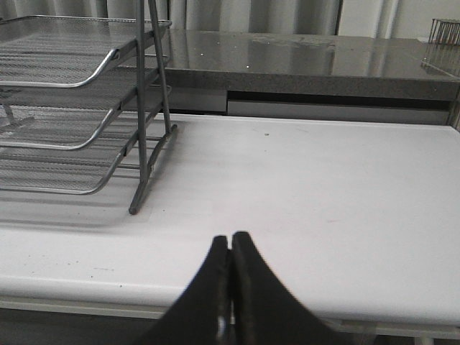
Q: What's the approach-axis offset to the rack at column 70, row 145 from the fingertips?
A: 24.6 cm
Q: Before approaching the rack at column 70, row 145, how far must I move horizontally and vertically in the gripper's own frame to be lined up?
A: 16.1 cm left; 3.7 cm down
